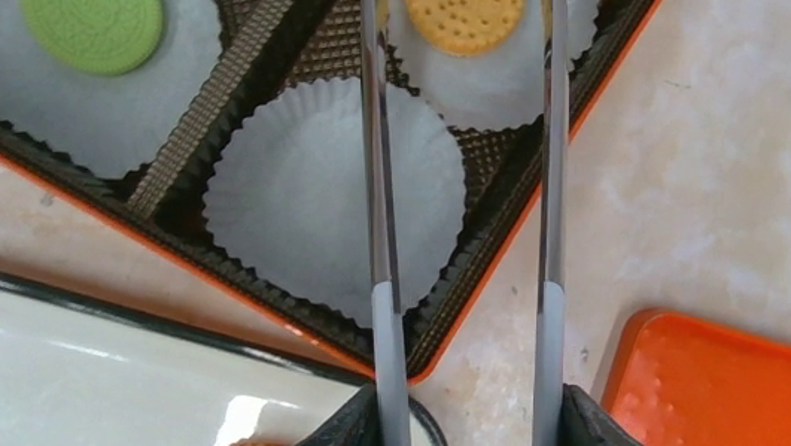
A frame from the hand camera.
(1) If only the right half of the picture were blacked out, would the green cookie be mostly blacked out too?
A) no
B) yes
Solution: A)
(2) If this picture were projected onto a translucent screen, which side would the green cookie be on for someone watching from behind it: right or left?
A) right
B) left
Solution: A)
